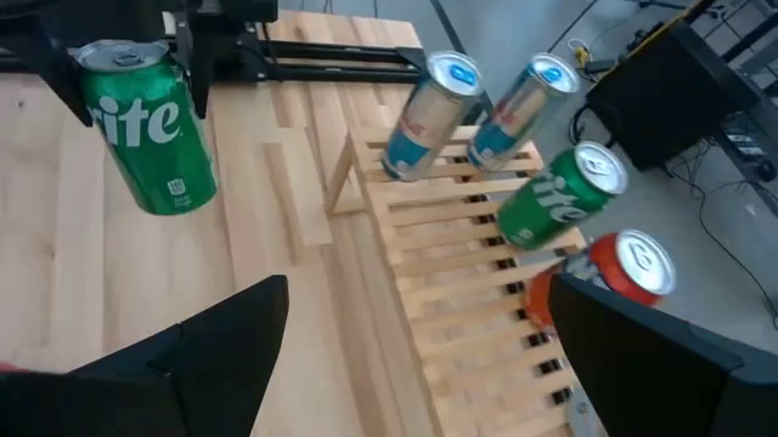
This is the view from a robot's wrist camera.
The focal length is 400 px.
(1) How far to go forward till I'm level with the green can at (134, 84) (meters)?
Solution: 0.164m
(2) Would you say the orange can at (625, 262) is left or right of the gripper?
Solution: Right
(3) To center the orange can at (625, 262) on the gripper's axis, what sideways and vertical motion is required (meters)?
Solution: Right 0.172m, then down 0.081m
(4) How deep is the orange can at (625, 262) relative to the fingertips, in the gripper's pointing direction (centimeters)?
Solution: 17.7cm
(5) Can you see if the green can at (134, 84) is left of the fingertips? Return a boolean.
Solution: True
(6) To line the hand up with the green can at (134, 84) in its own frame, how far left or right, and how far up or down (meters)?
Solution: Left 0.168m, then up 0.049m
